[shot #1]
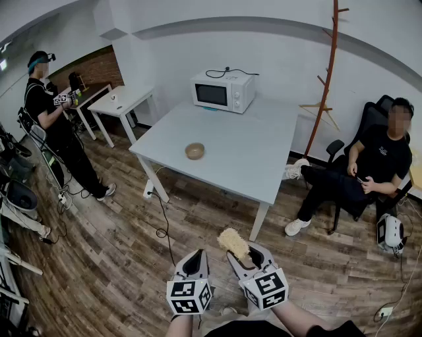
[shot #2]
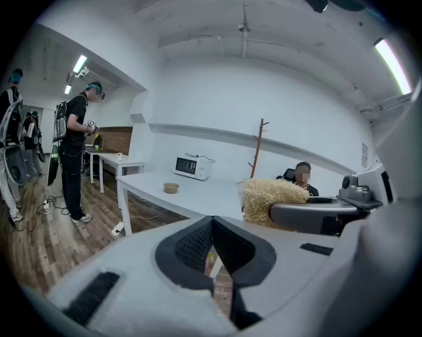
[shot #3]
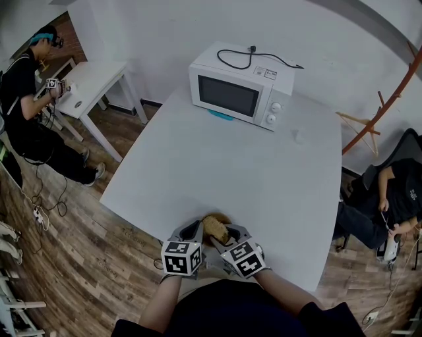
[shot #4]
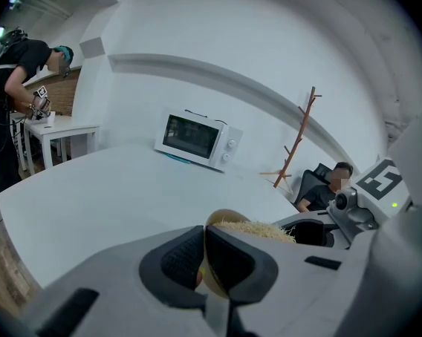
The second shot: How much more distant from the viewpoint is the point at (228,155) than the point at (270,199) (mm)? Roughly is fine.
The additional distance from the camera to the point at (228,155), beyond the point at (270,199), is 1435 mm.
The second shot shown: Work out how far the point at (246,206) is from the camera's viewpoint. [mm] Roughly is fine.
The estimated depth of the point at (246,206) from the camera is 125 mm.
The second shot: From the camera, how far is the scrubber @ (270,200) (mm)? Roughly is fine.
The camera's distance to the scrubber @ (270,200) comes out to 108 mm.
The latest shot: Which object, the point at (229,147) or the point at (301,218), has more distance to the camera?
From the camera's viewpoint, the farther of the point at (229,147) and the point at (301,218) is the point at (229,147).
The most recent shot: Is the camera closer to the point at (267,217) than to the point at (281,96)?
Yep.
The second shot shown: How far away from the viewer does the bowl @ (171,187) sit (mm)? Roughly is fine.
Seen from the camera, the bowl @ (171,187) lies at a depth of 697 mm.
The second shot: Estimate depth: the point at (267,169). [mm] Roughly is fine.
From where the picture was taken, the point at (267,169) is about 1441 mm away.
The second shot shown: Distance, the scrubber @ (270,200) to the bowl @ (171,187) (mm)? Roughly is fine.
The scrubber @ (270,200) and the bowl @ (171,187) sit about 703 mm from each other.
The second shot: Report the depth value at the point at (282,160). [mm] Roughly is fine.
The distance from the camera to the point at (282,160) is 1382 mm.
